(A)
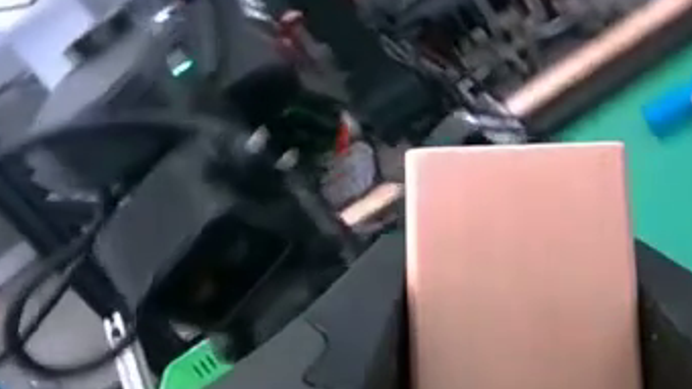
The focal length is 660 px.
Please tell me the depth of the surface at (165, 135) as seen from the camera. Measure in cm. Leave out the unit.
25.9
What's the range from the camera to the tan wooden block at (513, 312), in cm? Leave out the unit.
7.9
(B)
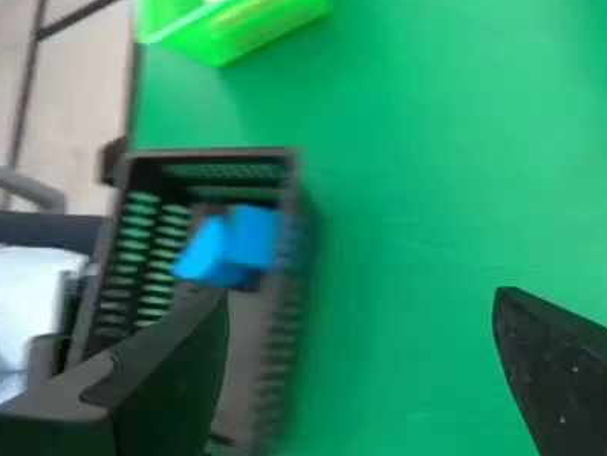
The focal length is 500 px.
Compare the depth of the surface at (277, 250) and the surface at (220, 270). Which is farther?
surface at (220, 270)
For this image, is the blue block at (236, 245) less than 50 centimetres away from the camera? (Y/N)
Y
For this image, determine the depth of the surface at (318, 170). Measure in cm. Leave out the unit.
27.8
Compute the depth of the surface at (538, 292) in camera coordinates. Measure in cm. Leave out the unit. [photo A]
7.9
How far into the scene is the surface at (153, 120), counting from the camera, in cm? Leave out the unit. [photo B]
36.3
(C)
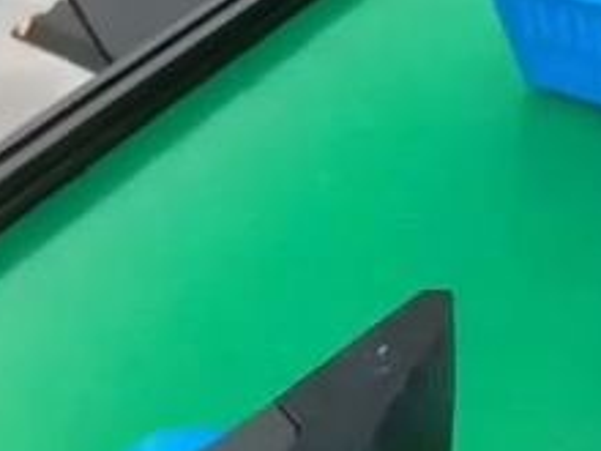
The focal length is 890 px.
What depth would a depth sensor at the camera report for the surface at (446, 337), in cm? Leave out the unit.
9.3
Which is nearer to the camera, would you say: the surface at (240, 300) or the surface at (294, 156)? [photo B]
surface at (294, 156)
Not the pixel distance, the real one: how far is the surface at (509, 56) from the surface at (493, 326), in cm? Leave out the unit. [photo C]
12.9
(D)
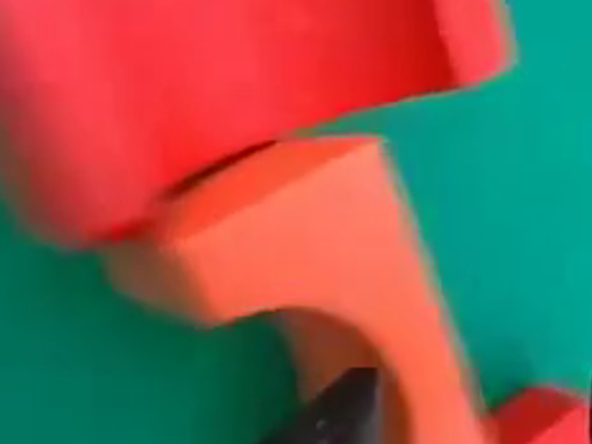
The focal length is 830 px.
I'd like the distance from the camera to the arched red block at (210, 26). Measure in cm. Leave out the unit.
10.1
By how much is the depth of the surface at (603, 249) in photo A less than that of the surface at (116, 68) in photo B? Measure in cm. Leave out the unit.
172.6
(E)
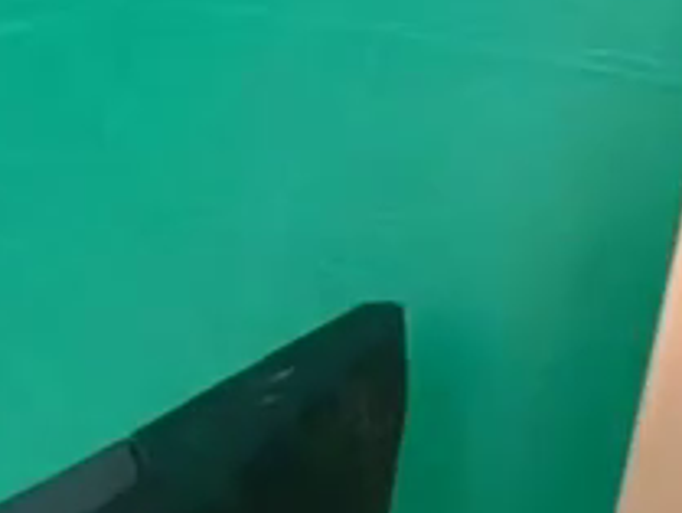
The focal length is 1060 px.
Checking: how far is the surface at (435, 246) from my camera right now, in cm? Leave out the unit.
12.6
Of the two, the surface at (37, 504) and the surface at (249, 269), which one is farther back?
surface at (249, 269)
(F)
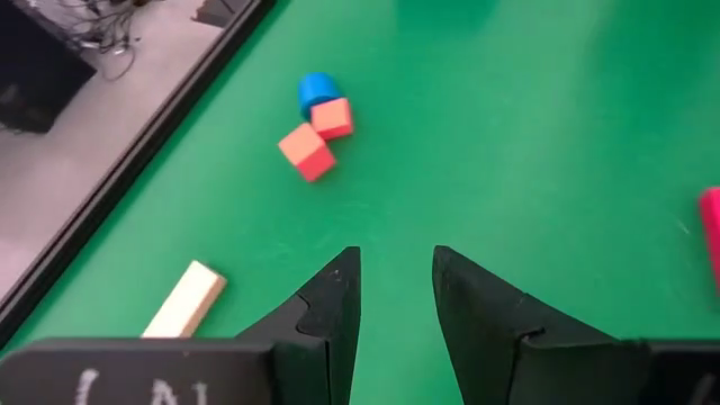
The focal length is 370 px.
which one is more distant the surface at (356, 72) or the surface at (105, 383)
surface at (356, 72)
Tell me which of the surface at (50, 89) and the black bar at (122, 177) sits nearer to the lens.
black bar at (122, 177)
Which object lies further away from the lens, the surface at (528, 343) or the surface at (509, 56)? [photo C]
surface at (509, 56)
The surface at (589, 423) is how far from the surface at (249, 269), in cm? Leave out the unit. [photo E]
4.4
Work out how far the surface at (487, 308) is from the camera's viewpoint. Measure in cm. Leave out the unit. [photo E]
12.4
